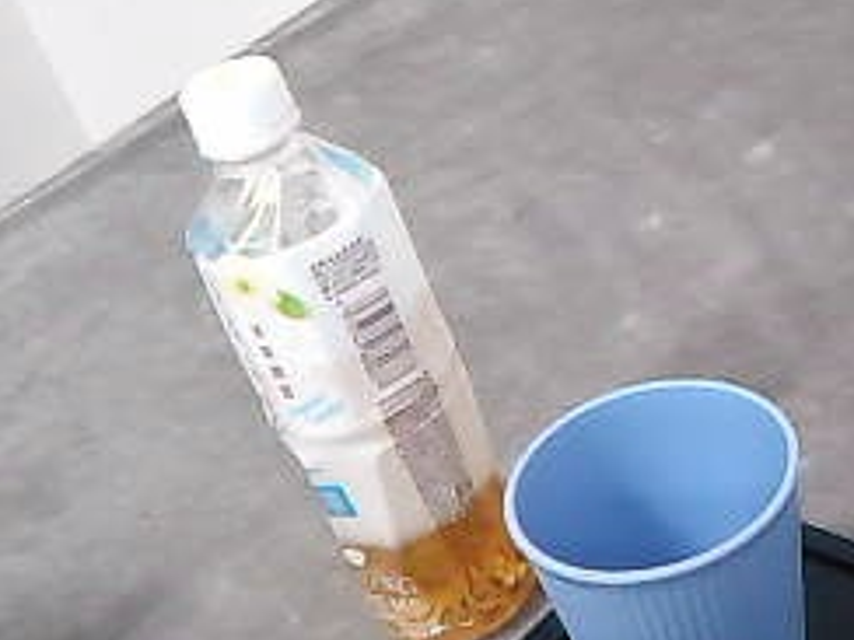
[request] What would you say the width of the pale bottle is? Give it in millimeters. Leave out the unit.
[reply] 61
